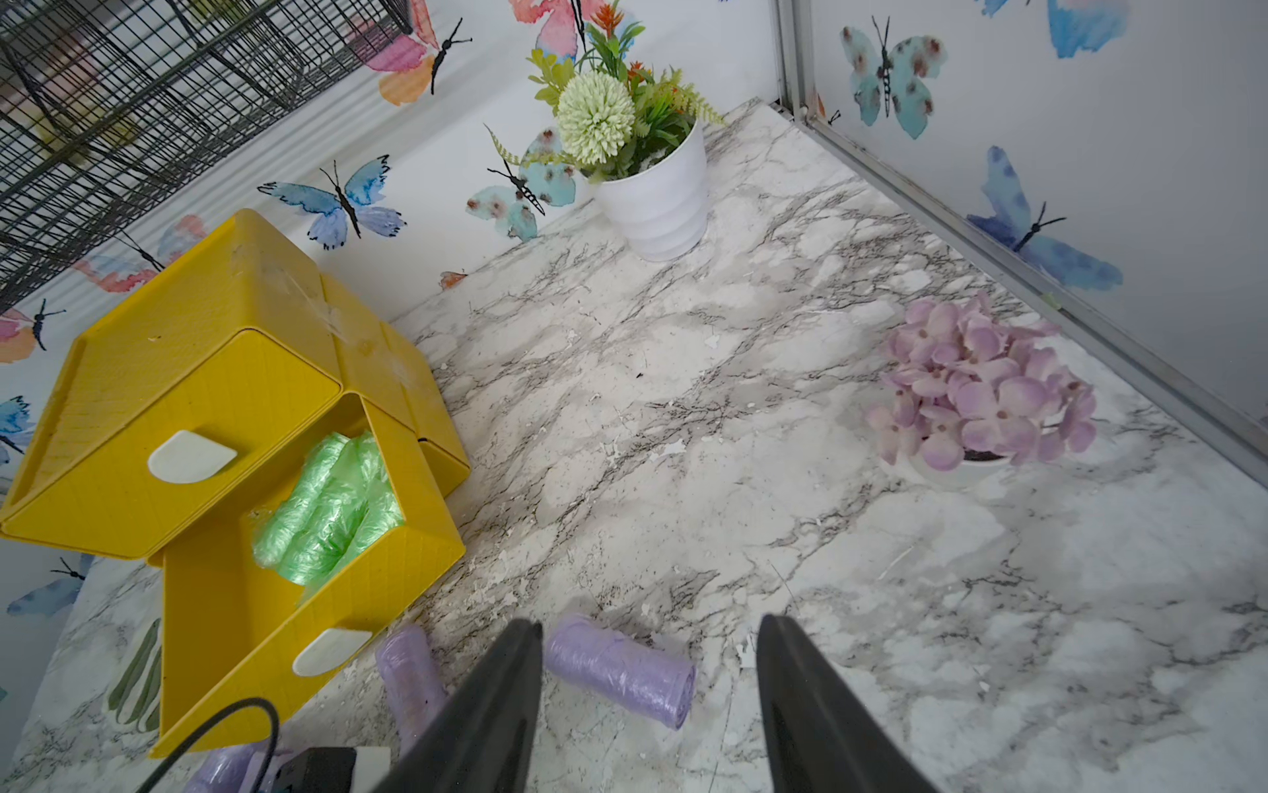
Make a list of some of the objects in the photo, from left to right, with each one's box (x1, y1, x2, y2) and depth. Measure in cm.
- yellow storage box: [0, 211, 470, 757]; 28.1 cm
- green plastic bag roll: [253, 433, 350, 569]; 34.0 cm
- green plastic bag roll: [277, 433, 377, 585]; 33.3 cm
- white potted plant: [495, 0, 723, 261]; 39.2 cm
- purple plastic bag roll: [544, 613, 695, 730]; 27.2 cm
- white potted plant: [866, 293, 1096, 489]; 22.2 cm
- pink flower: [866, 406, 921, 465]; 26.1 cm
- pink flower: [881, 372, 917, 426]; 25.4 cm
- pink flower: [892, 367, 954, 398]; 23.7 cm
- pink flower: [893, 301, 959, 364]; 25.3 cm
- pink flower: [920, 406, 964, 471]; 23.7 cm
- pink flower: [955, 377, 1049, 454]; 21.9 cm
- pink flower: [964, 320, 1006, 361]; 23.1 cm
- pink flower: [1058, 386, 1096, 453]; 21.3 cm

